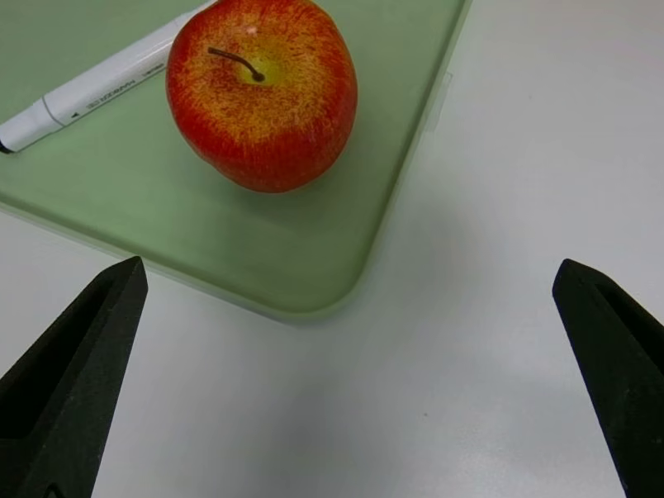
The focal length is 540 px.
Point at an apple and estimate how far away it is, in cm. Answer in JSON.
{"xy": [262, 73], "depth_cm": 20.9}
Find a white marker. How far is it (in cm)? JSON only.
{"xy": [134, 64], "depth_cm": 27.3}
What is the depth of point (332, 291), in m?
0.260
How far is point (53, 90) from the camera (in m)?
0.279
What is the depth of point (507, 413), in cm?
24.2
